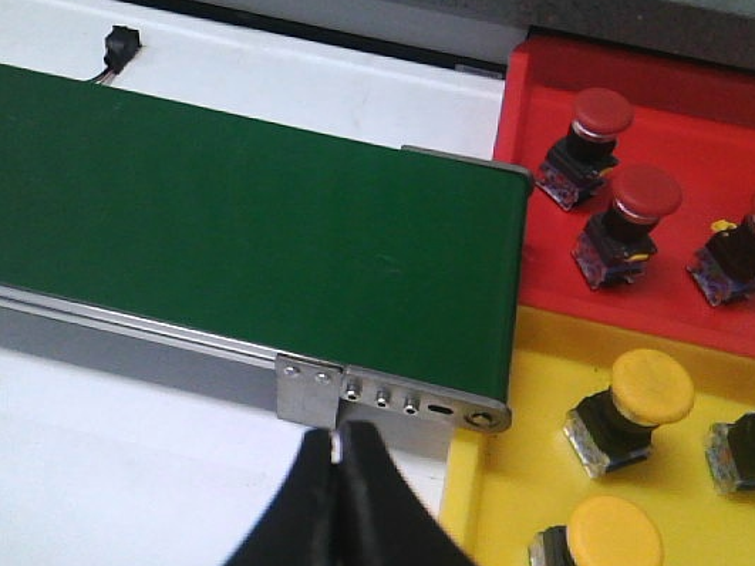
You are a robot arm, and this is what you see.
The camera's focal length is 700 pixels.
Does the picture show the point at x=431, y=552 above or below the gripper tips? In the picture, the point at x=431, y=552 is below the gripper tips.
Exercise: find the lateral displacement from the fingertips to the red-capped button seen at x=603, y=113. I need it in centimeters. 15.6 cm right, approximately.
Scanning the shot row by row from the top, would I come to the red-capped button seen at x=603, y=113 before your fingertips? Yes.
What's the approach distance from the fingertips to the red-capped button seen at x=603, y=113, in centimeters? 34.0 cm from the fingertips.
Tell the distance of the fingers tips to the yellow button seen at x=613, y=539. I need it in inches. Roughly 8.2 in.
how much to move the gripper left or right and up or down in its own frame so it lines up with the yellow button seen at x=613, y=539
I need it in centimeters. Go 10.7 cm right and 12.1 cm down.
